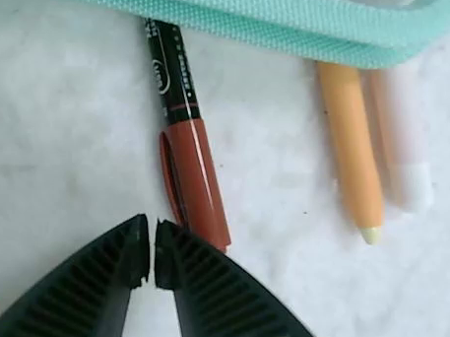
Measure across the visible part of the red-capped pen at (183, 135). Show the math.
Real size ≈ 1.8 cm
Opposite edges: (159, 141), (205, 131)
Size in pixels = √((205 − 159)² + (141 − 131)²) = 47 px
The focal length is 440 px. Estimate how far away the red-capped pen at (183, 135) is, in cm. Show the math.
Distance = focal length × real size ÷ size in pixels = 440 × 1.8 ÷ 47 = 16.9 cm
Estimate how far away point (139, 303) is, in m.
0.167
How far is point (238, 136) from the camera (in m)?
0.180
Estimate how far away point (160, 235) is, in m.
0.134
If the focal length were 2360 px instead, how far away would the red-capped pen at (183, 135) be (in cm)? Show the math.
Distance = focal length × real size ÷ size in pixels = 2360 × 1.8 ÷ 47 = 90.4 cm
